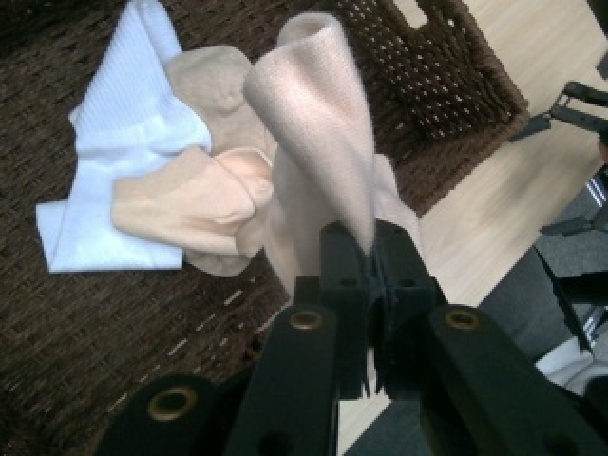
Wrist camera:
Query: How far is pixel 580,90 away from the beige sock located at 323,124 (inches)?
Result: 14.1 inches
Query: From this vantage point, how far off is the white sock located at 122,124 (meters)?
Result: 0.281 meters
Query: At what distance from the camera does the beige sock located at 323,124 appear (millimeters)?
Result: 92 millimeters
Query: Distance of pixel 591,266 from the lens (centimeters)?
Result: 137.2 centimeters
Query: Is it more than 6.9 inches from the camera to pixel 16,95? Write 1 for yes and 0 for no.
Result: 1
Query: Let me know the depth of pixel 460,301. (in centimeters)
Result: 39.4 centimeters
